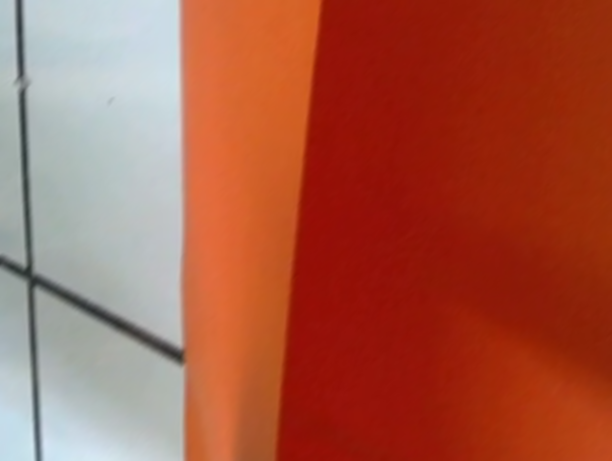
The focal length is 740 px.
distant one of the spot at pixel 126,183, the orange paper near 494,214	The spot at pixel 126,183
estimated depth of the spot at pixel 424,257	12 cm
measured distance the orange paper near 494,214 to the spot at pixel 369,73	3 cm
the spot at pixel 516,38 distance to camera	11 cm
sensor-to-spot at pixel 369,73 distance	12 cm
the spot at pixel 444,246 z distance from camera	12 cm
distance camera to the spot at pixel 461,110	11 cm
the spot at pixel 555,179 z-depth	11 cm
